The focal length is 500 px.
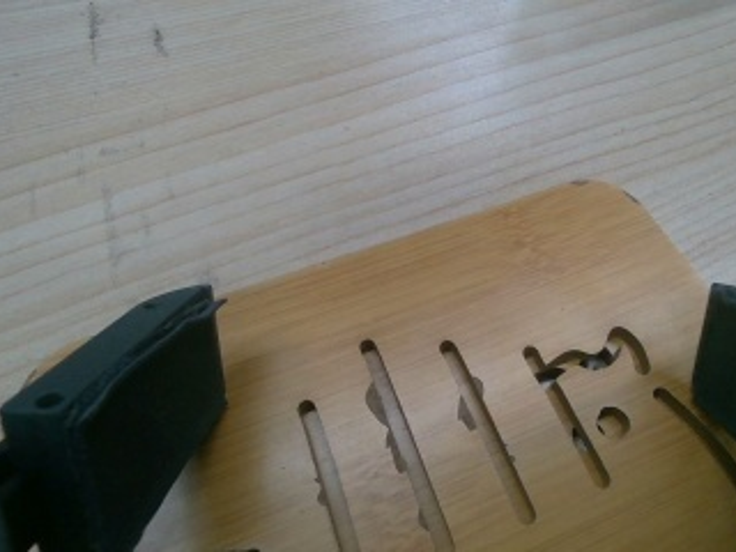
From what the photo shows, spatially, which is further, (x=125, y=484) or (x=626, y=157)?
(x=626, y=157)

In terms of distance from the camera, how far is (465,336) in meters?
0.105

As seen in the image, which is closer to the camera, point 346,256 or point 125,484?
point 125,484

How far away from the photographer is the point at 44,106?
160mm

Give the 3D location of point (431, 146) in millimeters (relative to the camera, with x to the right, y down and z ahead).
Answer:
(18, -37, 142)

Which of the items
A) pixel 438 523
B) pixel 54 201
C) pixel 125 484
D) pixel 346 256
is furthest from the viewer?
pixel 54 201

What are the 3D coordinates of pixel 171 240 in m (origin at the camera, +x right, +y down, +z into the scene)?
(-0.050, -0.009, 0.132)

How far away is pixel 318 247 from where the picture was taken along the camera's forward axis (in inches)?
5.03

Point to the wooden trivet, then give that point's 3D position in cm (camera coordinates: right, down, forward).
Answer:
[470, 380], at (2.1, 2.1, 10.1)

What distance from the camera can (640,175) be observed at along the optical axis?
132 mm

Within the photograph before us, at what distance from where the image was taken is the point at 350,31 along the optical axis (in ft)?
0.558

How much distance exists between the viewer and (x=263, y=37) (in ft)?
0.559

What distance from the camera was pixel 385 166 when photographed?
0.457 ft

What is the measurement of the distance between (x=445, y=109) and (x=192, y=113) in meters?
0.076

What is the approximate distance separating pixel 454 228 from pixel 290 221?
0.141 feet

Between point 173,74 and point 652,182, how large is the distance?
0.148 m

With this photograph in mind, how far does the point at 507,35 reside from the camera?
0.165 meters

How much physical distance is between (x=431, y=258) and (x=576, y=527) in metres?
0.061
